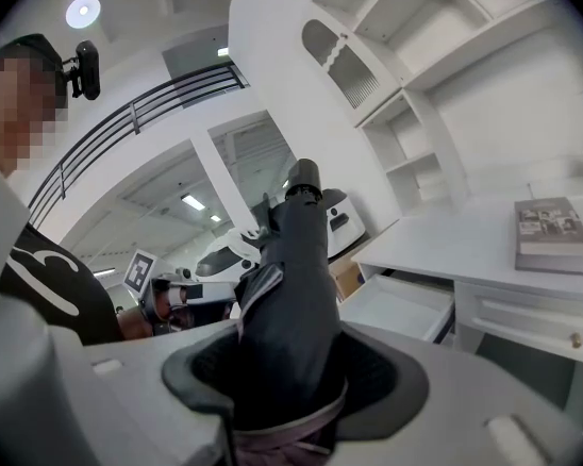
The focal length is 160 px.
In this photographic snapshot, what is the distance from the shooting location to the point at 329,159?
1373 mm

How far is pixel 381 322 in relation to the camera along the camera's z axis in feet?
1.600

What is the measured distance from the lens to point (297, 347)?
0.072 meters

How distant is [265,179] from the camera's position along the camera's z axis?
4438 mm

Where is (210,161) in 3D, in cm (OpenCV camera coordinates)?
(-88.6, -79.0, 158.0)

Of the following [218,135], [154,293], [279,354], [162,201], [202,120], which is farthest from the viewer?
[162,201]

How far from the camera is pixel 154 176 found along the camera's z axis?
1.963 metres

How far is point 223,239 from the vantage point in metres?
0.860

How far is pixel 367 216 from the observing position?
129.8 cm

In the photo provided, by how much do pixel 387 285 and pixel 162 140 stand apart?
2426mm

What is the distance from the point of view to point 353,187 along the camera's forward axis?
1.283 m

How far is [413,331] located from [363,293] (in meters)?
0.252

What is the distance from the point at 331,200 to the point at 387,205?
42.0cm

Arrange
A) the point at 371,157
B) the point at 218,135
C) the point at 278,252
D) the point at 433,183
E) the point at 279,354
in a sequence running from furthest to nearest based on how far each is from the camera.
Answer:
the point at 218,135 → the point at 371,157 → the point at 433,183 → the point at 278,252 → the point at 279,354

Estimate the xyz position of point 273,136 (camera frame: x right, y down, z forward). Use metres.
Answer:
(-0.354, -1.937, 2.970)

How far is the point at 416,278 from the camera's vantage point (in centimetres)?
56.9

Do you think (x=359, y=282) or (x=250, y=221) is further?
(x=250, y=221)

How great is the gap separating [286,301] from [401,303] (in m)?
0.641

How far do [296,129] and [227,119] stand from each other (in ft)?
2.880

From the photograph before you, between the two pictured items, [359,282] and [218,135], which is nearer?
[359,282]

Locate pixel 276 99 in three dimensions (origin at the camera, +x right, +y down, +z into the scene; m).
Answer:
(-0.179, -1.526, 1.544)

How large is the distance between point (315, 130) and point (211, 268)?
4.579 ft

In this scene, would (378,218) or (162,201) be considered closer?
(378,218)
